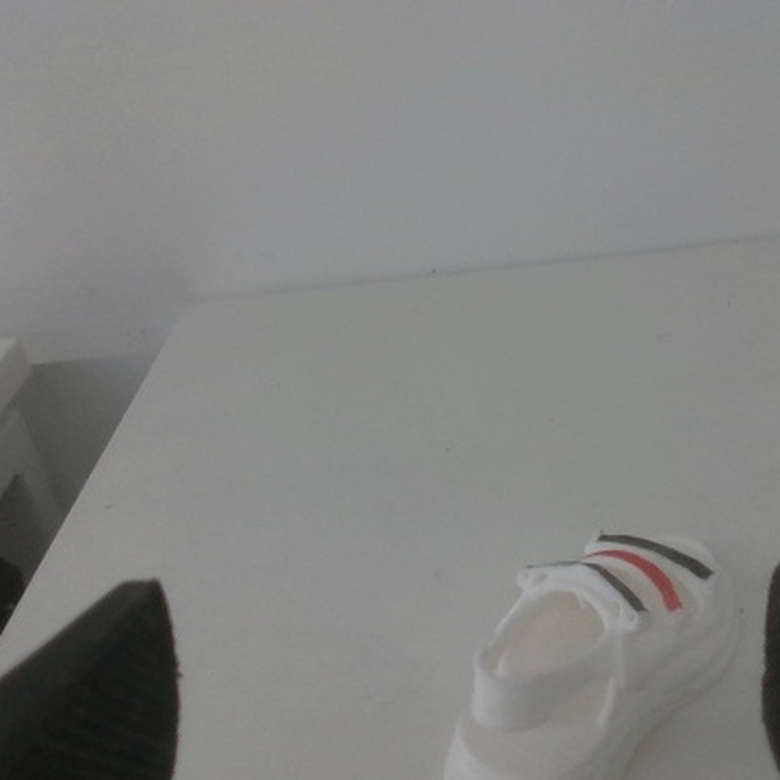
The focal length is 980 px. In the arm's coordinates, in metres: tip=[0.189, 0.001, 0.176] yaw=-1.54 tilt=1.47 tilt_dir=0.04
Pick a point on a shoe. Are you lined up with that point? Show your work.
Shoe: at (599, 638)
Going straight down, the gripper lands: below the image
Gap right in the image ≈ 0.026 m
Gap up in the image ≈ 0.131 m
Image right, in the arm's axes = (cos(yaw), sin(yaw)) = (cos(-1.54), sin(-1.54)) = (0.031, -1.000)
Image up, in the arm's axes = (-sin(yaw), cos(yaw)) = (1.000, 0.031)
Move = gap right · image right + gap up · image up = 0.026 · (0.031, -1.000) + 0.131 · (1.000, 0.031) = (0.132, -0.022) m
Goal = tip + move = (0.189, 0.001) + (0.132, -0.022) = (0.321, -0.021) m
Length of the move = √(0.132² + (-0.022)²) = 0.134 m
Lined up (within 0.02 m)? 0.134 ≥ 0.02, so no
